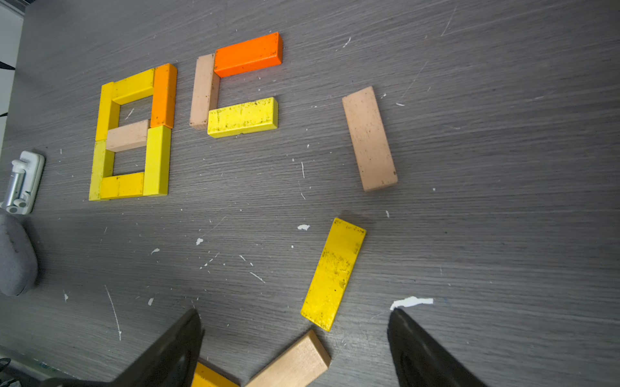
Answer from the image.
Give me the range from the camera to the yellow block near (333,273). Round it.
Looks like 20 centimetres.
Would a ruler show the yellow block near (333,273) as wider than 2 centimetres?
yes
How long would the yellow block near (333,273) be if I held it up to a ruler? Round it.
9 centimetres or so.
